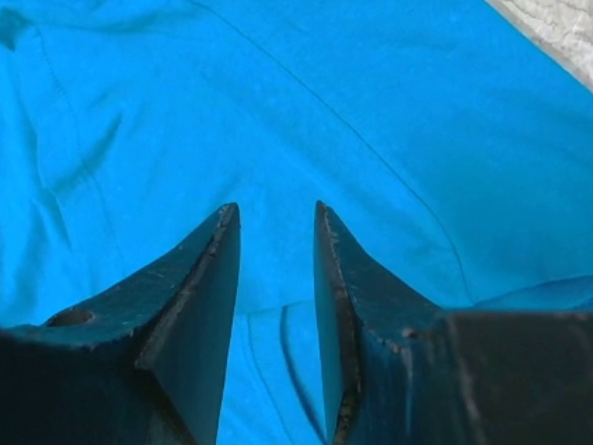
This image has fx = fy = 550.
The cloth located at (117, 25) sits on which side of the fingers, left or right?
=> left
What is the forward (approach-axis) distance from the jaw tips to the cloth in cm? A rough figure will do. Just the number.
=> 11
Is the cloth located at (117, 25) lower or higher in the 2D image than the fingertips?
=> higher
